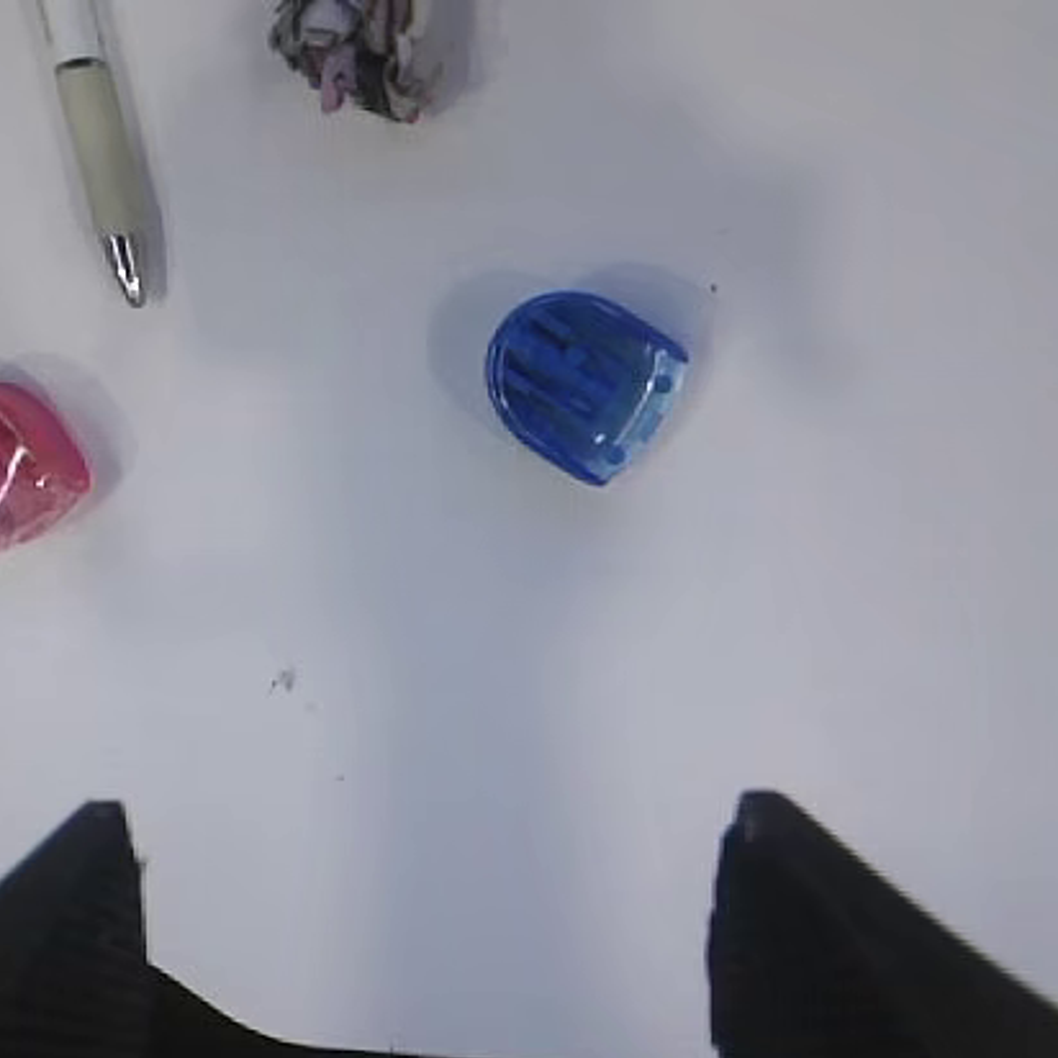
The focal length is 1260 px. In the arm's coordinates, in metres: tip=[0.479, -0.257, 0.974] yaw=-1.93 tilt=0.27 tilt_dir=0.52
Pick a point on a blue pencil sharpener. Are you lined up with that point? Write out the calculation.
Blue pencil sharpener: pixel (584, 373)
Where the gripper would land: (564, 485)
Gap right in the image ≈ 0.005 m
Gap up in the image ≈ 0.027 m
Image right, in the arm's axes = (cos(yaw), sin(yaw)) = (cos(-1.93), sin(-1.93)) = (-0.352, -0.936)
Image up, in the arm's axes = (-sin(yaw), cos(yaw)) = (0.936, -0.352)
Move = gap right · image right + gap up · image up = 0.005 · (-0.352, -0.936) + 0.027 · (0.936, -0.352) = (0.024, -0.014) m
New position = tip + move = (0.479, -0.257) + (0.024, -0.014) = (0.503, -0.271) m
Distance to move = √(0.024² + (-0.014)²) = 0.028 m
Lined up (within 0.02 m)? 0.028 ≥ 0.02, so no
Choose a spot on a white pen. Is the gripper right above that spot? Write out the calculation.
White pen: pixel (109, 168)
Where the gripper would land: (564, 485)
Gap right in the image ≈ -0.105 m
Gap up in the image ≈ 0.070 m
Image right, in the arm's axes = (cos(yaw), sin(yaw)) = (cos(-1.93), sin(-1.93)) = (-0.352, -0.936)
Image up, in the arm's axes = (-sin(yaw), cos(yaw)) = (0.936, -0.352)
Move = gap right · image right + gap up · image up = -0.105 · (-0.352, -0.936) + 0.070 · (0.936, -0.352) = (0.102, 0.074) m
New position = tip + move = (0.479, -0.257) + (0.102, 0.074) = (0.581, -0.183) m
Distance to move = √(0.102² + 0.074²) = 0.126 m
Lined up (within 0.02 m)? 0.126 ≥ 0.02, so no
